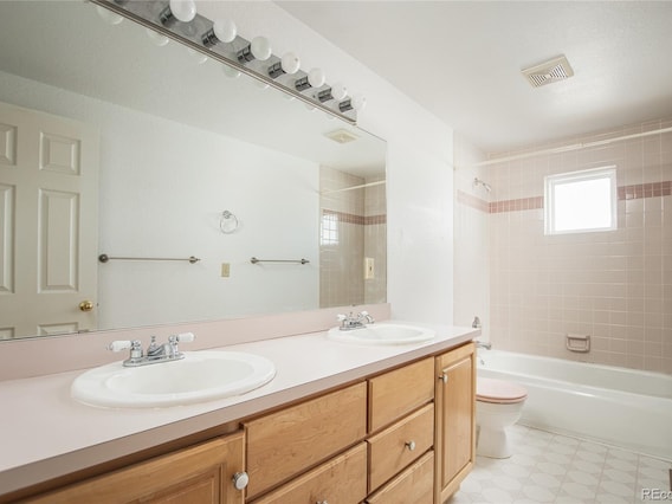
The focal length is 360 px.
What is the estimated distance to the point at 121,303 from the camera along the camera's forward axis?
1.12 meters

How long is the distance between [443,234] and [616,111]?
1.54 m

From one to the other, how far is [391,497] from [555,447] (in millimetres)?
1653

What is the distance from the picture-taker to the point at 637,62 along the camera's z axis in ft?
6.56

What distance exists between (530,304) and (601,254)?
70 centimetres

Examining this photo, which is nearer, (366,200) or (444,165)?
(366,200)

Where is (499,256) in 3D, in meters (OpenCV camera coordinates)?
(1.59, 0.04, 3.51)

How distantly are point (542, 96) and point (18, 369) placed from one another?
2.93 meters

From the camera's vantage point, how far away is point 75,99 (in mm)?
1039

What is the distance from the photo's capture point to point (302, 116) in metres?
1.67

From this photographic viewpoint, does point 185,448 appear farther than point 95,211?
No

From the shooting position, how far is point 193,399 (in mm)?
732

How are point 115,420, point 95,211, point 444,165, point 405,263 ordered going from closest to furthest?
point 115,420 < point 95,211 < point 405,263 < point 444,165

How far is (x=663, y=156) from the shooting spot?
2.73m

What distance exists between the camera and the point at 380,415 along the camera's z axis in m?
1.18

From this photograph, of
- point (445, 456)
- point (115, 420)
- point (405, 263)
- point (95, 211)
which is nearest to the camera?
point (115, 420)

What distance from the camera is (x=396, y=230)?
2.22m

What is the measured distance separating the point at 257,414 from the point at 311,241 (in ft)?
3.35

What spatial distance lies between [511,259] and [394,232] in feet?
5.95

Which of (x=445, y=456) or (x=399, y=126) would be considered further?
(x=399, y=126)

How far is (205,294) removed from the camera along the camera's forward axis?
132 cm

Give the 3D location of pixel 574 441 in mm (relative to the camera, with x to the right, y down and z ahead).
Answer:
(1562, 1242, 2365)

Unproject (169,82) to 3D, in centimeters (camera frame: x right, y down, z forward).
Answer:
(-56, -58, 124)
